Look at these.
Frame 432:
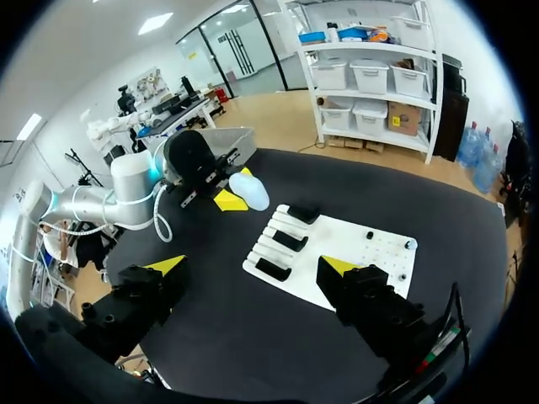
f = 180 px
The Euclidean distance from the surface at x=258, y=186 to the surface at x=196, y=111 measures 1.8 meters.
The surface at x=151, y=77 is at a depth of 3.0 meters.
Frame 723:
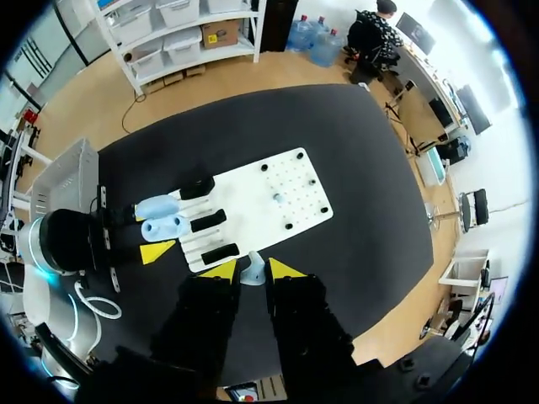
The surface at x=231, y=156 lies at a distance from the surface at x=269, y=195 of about 0.1 meters.
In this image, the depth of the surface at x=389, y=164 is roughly 0.4 meters.
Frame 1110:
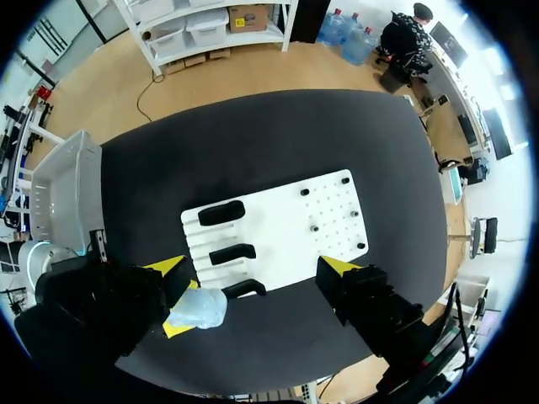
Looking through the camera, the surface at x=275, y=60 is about 1.2 meters away.
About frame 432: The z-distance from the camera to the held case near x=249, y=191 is 0.2 meters.
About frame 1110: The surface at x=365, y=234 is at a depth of 0.3 meters.
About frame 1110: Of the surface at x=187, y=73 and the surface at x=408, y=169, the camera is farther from the surface at x=187, y=73.
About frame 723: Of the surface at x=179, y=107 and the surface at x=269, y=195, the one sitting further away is the surface at x=179, y=107.
